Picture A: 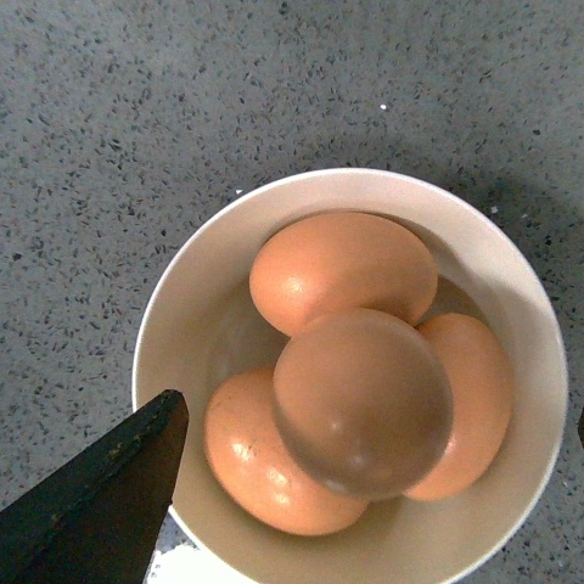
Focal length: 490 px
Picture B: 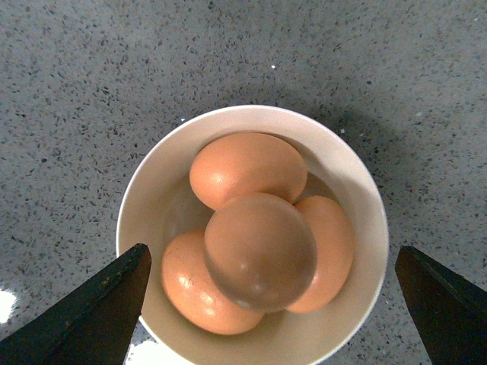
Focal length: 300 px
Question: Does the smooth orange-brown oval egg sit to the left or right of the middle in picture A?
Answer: Right.

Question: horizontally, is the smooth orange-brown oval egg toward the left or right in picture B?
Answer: Right.

